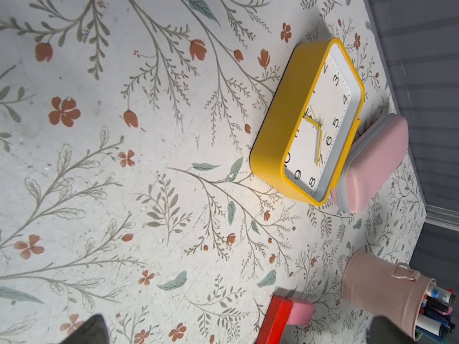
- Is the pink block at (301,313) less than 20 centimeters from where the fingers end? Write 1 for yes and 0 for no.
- 0
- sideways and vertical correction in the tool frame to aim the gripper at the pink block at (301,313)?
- right 8.3 centimeters and down 22.2 centimeters
